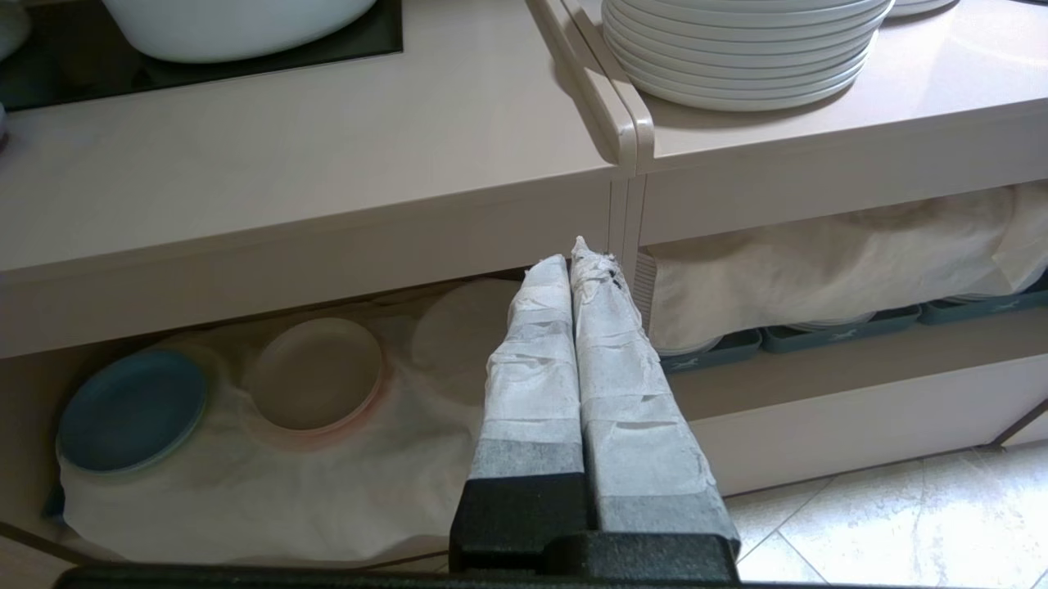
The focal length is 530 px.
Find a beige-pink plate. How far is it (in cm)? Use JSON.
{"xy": [314, 375], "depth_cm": 80.0}
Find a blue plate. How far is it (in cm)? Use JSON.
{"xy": [132, 408], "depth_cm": 78.1}
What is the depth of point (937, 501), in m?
1.058
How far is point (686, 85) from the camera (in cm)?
43.4
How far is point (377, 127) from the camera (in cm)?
47.7
